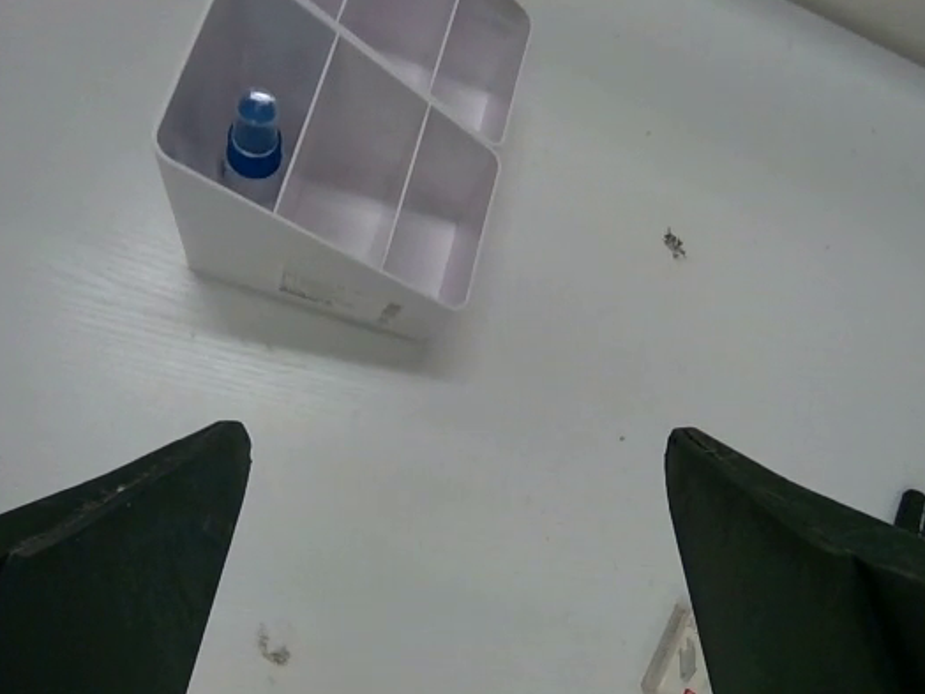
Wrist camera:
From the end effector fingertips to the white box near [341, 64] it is 24 centimeters.
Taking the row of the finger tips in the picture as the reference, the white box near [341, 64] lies above it.
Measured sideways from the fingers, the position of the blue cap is 9 centimeters to the left.
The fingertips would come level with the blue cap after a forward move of 17 centimeters.
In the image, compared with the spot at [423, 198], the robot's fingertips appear lower.
